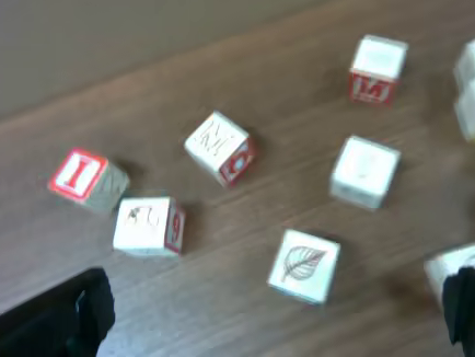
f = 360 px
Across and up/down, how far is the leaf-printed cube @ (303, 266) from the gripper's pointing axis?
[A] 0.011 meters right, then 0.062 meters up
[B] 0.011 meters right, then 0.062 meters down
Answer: B
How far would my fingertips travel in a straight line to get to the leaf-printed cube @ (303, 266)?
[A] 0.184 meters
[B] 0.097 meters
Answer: B
